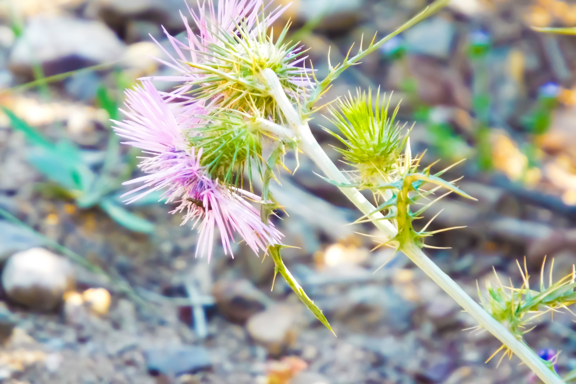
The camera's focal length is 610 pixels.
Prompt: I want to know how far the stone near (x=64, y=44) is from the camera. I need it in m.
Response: 0.342 m

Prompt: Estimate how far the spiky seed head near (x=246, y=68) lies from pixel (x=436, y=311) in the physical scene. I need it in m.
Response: 0.167 m

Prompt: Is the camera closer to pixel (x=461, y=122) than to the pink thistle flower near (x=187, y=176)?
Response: no

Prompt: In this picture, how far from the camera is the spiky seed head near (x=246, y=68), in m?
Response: 0.116 m

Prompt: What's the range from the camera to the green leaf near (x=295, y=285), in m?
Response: 0.107 m

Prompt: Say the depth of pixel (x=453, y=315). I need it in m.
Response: 0.250 m

